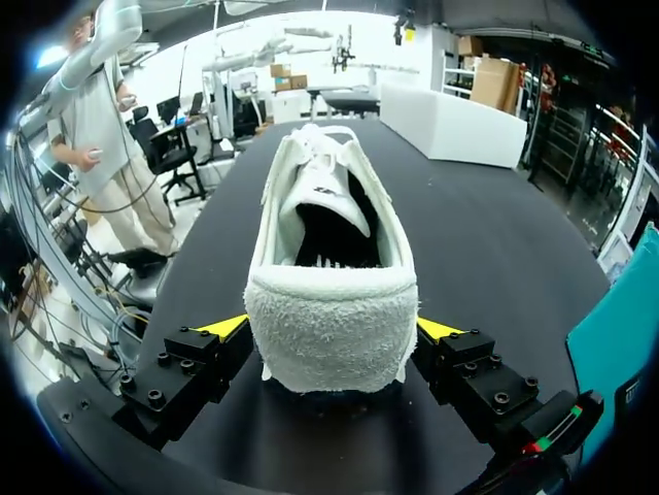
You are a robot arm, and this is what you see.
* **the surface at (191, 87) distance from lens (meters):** 3.07
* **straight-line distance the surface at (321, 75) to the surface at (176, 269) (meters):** 4.23
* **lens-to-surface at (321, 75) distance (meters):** 3.12
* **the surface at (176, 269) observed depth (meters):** 0.19
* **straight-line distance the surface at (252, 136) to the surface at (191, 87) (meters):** 3.14
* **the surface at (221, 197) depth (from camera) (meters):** 0.30
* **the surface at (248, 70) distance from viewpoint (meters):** 3.09
